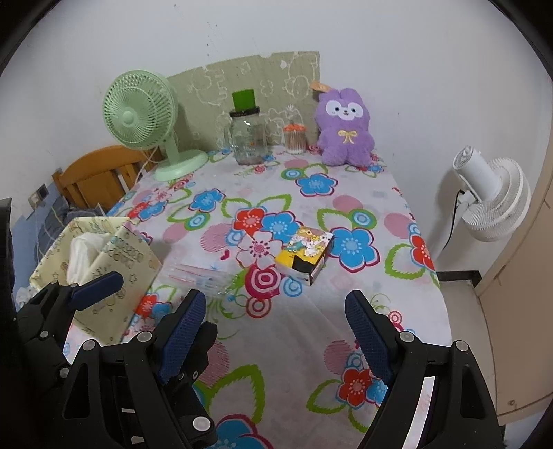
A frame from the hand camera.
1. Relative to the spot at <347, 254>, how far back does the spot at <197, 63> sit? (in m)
0.157
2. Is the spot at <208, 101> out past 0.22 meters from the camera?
Yes.
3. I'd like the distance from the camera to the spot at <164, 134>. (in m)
0.419
